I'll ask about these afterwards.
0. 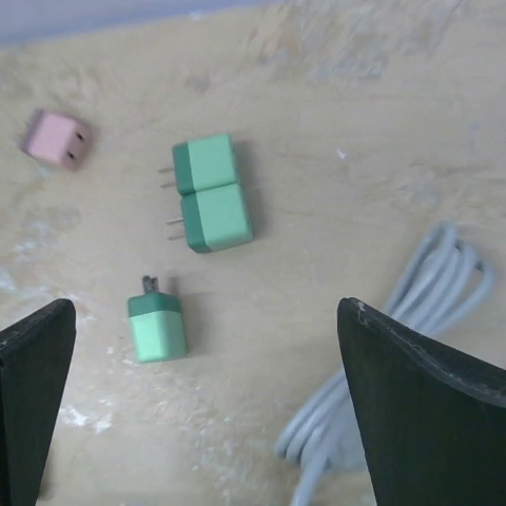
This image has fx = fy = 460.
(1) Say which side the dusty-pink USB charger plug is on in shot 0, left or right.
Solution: Left.
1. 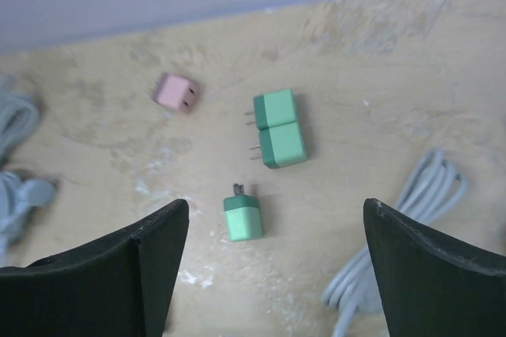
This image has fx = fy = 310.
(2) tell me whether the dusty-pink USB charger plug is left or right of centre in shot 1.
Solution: Left.
